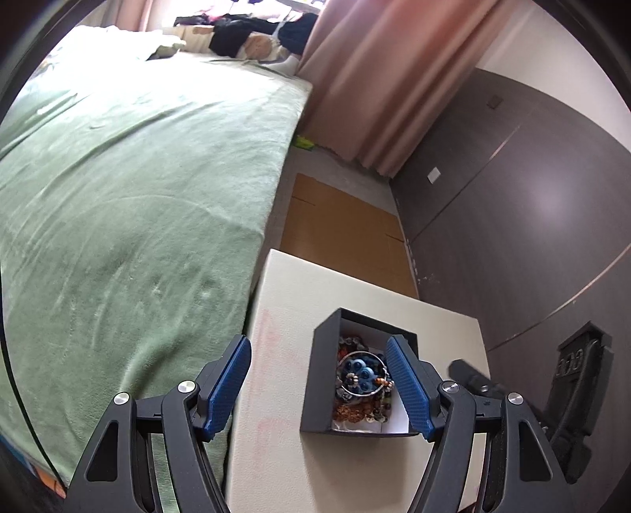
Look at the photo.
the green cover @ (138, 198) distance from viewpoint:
25.3 cm
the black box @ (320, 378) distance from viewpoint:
20.7 cm
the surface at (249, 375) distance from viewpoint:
21.1 cm
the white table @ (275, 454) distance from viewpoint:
17.5 cm
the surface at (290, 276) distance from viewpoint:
29.8 cm
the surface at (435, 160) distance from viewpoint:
122.2 cm
